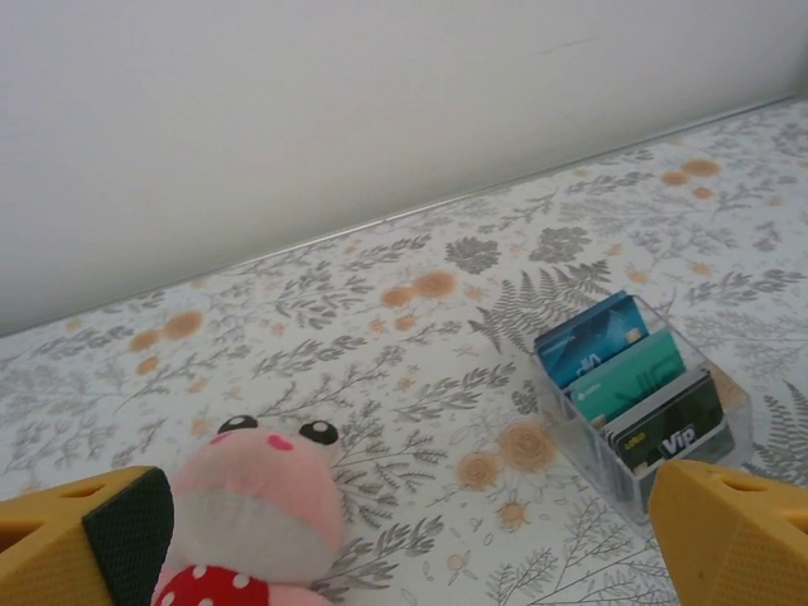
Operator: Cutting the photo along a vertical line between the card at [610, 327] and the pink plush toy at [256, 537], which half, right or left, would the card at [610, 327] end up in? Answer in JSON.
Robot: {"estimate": "right"}
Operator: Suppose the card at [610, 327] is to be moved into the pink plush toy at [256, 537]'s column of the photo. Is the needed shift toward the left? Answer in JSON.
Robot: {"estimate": "yes"}
